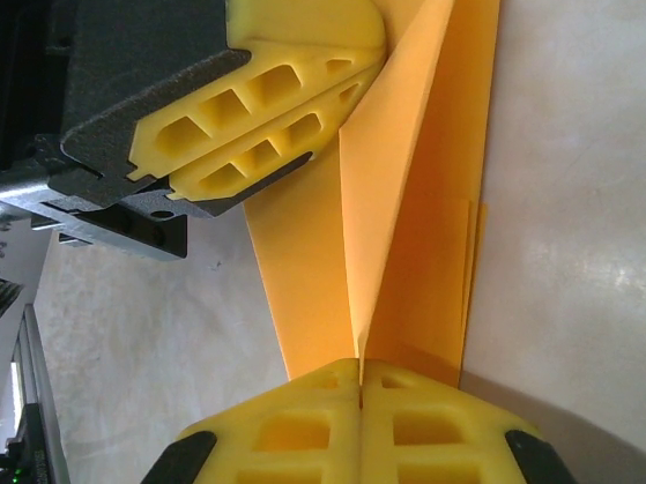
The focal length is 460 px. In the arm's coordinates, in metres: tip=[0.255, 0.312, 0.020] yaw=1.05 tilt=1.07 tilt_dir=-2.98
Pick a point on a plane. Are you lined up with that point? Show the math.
Plane: at (414, 195)
Spot straight below the gripper: (401, 380)
Gap right in the picture ≈ 0.009 m
Gap up in the picture ≈ 0.041 m
Picture right, in the arm's axes = (cos(yaw), sin(yaw)) = (cos(1.05), sin(1.05)) = (0.498, 0.867)
Picture up, in the arm's axes = (-sin(yaw), cos(yaw)) = (-0.867, 0.498)
Move = gap right * picture right + gap up * picture up = 0.009 * (0.498, 0.867) + 0.041 * (-0.867, 0.498) = (-0.031, 0.028) m
Goal = tip + move = (0.255, 0.312) + (-0.031, 0.028) = (0.224, 0.340) m
Length of the move = sqrt((-0.031)^2 + 0.028^2) = 0.042 m
Lined up (within 0.02 m)? 0.042 >= 0.02, so no
